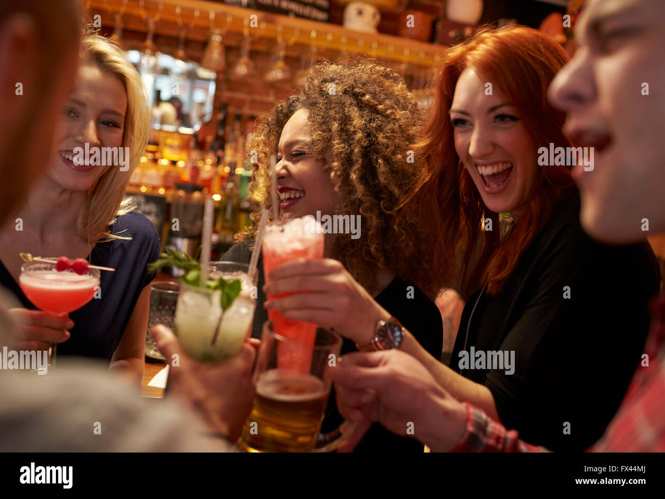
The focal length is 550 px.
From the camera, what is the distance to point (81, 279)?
4.93 feet

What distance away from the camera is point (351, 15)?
12.8ft

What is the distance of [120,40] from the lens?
381cm

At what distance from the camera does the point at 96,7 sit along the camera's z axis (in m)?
3.72

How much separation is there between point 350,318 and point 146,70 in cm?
347

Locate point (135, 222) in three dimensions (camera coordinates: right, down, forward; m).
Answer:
(-0.76, -0.10, 2.11)

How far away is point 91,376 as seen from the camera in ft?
1.89

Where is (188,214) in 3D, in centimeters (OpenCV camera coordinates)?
(-100, -24, 380)

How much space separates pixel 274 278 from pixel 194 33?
12.2ft

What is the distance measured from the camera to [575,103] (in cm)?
73

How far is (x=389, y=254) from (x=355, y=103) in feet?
1.71

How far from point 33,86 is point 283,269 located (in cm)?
52

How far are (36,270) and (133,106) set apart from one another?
738mm

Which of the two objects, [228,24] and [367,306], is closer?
[367,306]

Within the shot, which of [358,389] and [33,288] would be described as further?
[33,288]

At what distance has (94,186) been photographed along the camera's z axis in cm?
198

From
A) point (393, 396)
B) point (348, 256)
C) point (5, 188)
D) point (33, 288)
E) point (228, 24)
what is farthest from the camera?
point (228, 24)

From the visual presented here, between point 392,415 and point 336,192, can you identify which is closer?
point 392,415

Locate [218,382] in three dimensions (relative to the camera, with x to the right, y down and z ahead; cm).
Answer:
(-19, 23, 94)

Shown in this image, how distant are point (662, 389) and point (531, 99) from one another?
1019 millimetres

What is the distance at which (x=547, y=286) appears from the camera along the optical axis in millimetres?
1227

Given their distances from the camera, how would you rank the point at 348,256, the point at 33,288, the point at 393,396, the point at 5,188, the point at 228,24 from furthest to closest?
the point at 228,24
the point at 348,256
the point at 33,288
the point at 393,396
the point at 5,188

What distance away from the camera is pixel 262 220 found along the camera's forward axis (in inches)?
42.8
